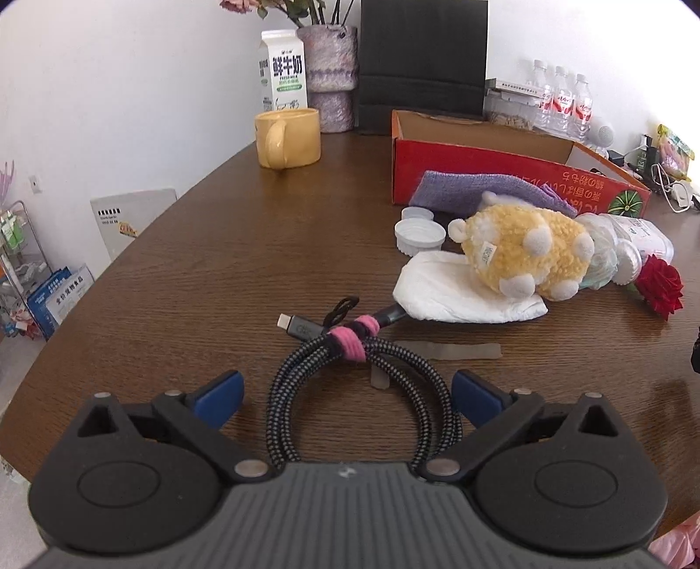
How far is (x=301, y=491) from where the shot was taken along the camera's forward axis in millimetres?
51

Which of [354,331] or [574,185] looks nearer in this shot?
[354,331]

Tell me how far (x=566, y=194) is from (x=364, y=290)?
0.251 metres

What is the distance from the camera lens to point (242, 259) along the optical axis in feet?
0.834

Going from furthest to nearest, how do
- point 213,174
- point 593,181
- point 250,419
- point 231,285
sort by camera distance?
point 213,174 > point 593,181 > point 231,285 > point 250,419

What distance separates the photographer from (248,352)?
181 mm

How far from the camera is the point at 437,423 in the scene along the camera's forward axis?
0.467ft

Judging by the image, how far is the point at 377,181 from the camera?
0.386 meters

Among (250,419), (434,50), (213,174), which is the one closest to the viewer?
(250,419)

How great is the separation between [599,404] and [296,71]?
65.1 centimetres

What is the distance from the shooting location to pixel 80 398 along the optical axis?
0.144 metres

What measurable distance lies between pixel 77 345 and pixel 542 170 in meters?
0.436

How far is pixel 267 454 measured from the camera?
0.131 metres

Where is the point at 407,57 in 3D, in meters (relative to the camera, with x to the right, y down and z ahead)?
(0.116, -0.456, 0.509)

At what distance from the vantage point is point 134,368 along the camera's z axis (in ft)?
0.548

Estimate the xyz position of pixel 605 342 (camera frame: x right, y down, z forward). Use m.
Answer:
(0.180, 0.035, 0.174)

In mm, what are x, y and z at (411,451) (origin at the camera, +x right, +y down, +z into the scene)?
(28, 71, 134)

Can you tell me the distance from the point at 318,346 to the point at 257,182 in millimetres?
311

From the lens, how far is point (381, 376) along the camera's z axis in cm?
16.6

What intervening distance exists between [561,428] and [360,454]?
9.1 centimetres

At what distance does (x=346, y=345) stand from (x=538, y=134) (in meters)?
0.507

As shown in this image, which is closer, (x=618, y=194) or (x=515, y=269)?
(x=515, y=269)

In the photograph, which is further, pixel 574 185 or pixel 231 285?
pixel 574 185
